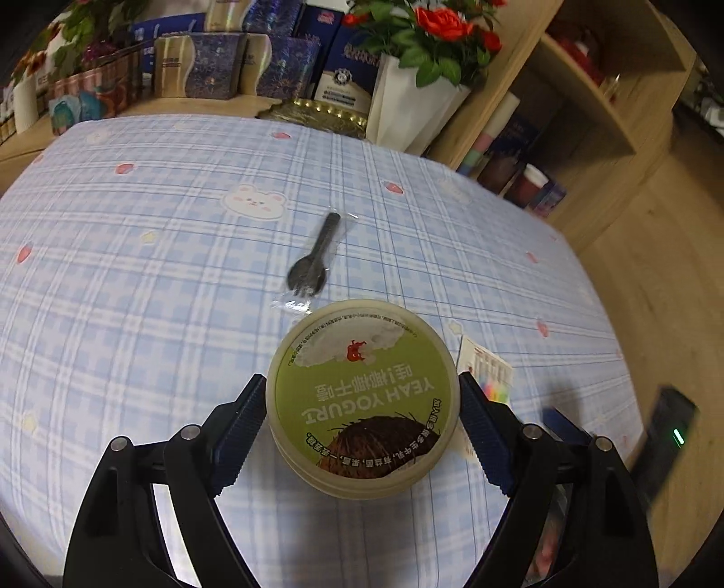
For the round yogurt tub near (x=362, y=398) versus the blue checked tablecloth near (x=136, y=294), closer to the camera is the round yogurt tub.
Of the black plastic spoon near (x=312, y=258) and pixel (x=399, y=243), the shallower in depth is the black plastic spoon near (x=312, y=258).
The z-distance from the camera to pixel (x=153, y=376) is 13 cm.
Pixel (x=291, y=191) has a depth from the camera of 28 cm.
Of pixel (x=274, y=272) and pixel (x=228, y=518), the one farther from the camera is pixel (x=274, y=272).
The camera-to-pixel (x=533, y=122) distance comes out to 62 cm.
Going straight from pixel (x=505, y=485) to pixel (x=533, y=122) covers 98 cm.
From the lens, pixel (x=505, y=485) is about 6 cm away.
